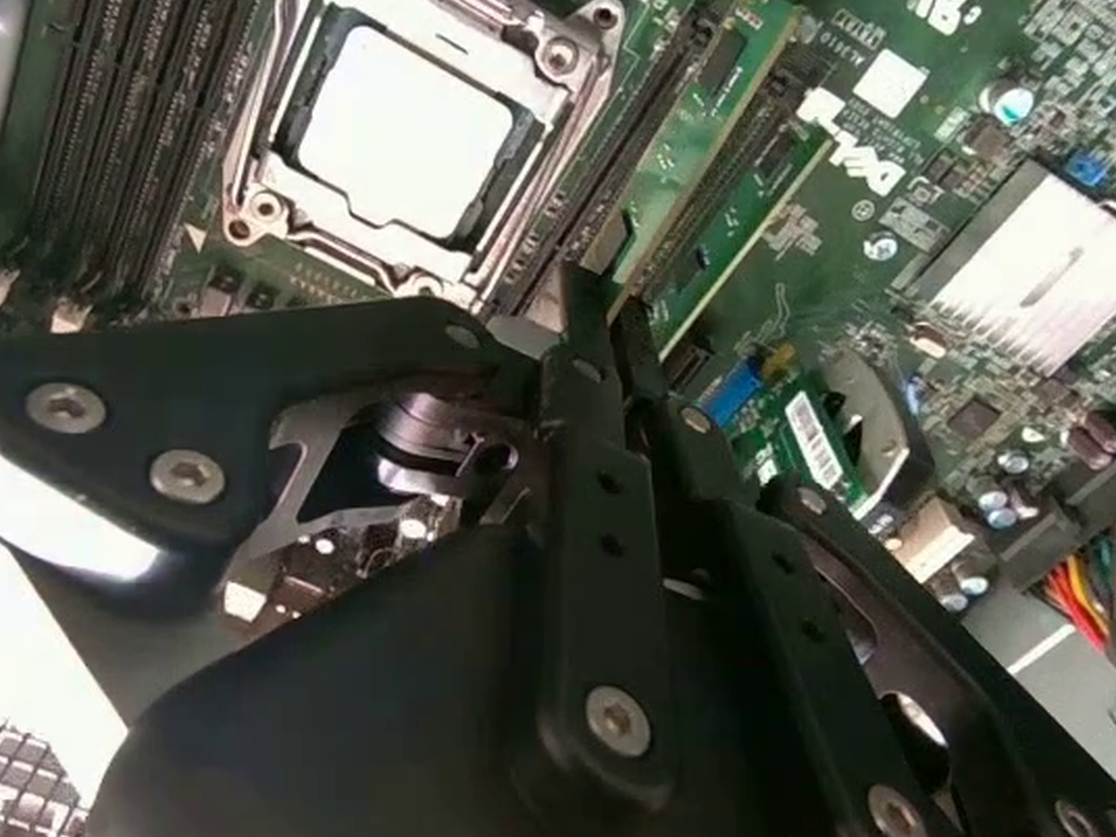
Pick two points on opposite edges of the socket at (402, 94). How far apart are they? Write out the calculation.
Actual span ≈ 7.8 cm
Edges: (260, 45), (573, 154)
Span in the image = √((573 − 260)² + (154 − 45)²) = 331 px
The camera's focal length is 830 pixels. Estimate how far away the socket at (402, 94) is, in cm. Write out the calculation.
Distance from the camera = focal length × actual span ÷ span in the image = 830 × 7.8 ÷ 331 = 19.6 cm
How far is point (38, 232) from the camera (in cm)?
21.9
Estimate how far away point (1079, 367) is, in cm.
23.3
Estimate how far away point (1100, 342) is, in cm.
22.8
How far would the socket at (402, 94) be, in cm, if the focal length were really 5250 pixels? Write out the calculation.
Distance from the camera = focal length × actual span ÷ span in the image = 5250 × 7.8 ÷ 331 = 123.7 cm
